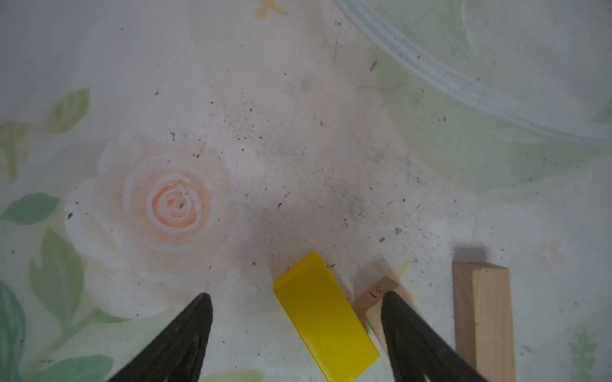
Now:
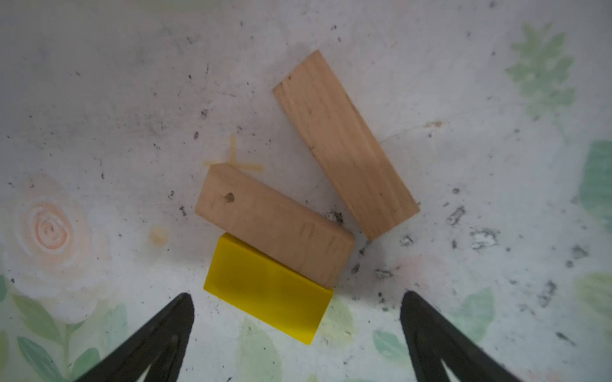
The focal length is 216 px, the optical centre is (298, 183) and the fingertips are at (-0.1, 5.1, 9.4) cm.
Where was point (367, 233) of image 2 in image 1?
out of view
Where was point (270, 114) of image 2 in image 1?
[440, 267]
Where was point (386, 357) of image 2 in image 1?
out of view
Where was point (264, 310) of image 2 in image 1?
out of view
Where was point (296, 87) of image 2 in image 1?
[487, 279]
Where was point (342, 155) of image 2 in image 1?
[491, 342]
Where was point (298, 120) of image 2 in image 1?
[477, 299]
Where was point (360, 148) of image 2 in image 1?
[504, 345]
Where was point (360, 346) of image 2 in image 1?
out of view
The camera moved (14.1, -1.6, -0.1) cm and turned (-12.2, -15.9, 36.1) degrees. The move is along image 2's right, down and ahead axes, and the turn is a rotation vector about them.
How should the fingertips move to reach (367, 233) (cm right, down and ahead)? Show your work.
Match in image 1: out of view, so can't triangulate
Depth ~ 9.4 cm
Right of the camera ~ 3.0 cm
Down from the camera ~ 2.0 cm
Offset = (right, down, depth) - fingertips = (3.0, 2.0, 9.4) - (-0.1, 5.1, 9.4) = (3.1, -3.1, 0.0) cm
Between the fingers? no
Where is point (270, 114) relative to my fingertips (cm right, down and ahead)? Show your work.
Match in image 1: (440, 267)
Lens distortion: small
Without the rotation = (440, 267) rotated by (12.2, 15.9, -36.1) degrees = (558, 90)
Disparity in x = 558 - 270 = 288 px
Pixels from centre = 558 - 298 = 260 px
Depth = (focal length * move right - pixels from centre * move ahead) / disparity = (216 * 14.1 - 260 * (-0.1)) / 288 = (3045.6 - (-26)) / 288 = 3071.6 / 288 = 10.7 cm
Right of the camera ~ -1.4 cm
Down from the camera ~ -3.2 cm
Offset = (right, down, depth) - fingertips = (-1.4, -3.2, 10.7) - (-0.1, 5.1, 9.4) = (-1.3, -8.3, 1.3) cm
Between the fingers? no
